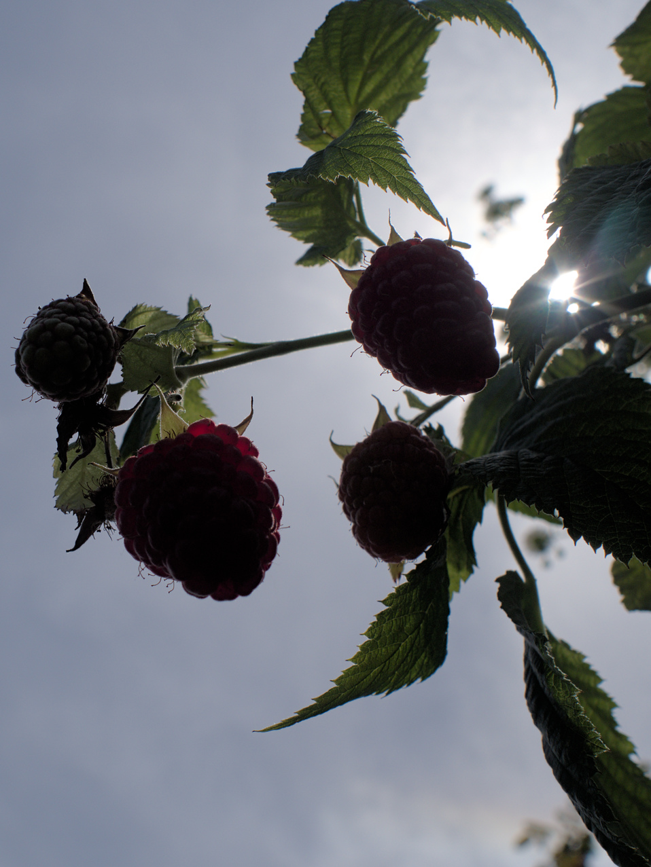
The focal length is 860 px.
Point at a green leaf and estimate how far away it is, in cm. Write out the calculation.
Pixel: (395, 641)
Opposite edges: (268, 731), (447, 575)
Size in pixels = √((447 - 268)² + (731 - 575)²) = 237 px
Actual size ≈ 3.1 cm
Distance from the camera = focal length × actual size / size in pixels = 860 × 3.1 / 237 = 11.2 cm
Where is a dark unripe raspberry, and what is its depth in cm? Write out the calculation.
Pixel: (200, 512)
Opposite edges: (155, 444), (253, 588)
Size in pixels = √((253 - 155)² + (588 - 444)²) = 174 px
Actual size ≈ 2.0 cm
Distance from the camera = focal length × actual size / size in pixels = 860 × 2.0 / 174 = 9.9 cm
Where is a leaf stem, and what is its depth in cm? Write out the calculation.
Pixel: (259, 354)
Opposite edges: (176, 374), (351, 332)
Size in pixels = √((351 - 176)² + (374 - 332)²) = 180 px
Actual size ≈ 2.6 cm
Distance from the camera = focal length × actual size / size in pixels = 860 × 2.6 / 180 = 12.4 cm
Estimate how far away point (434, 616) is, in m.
0.12
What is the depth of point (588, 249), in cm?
9.7
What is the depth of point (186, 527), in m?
0.10
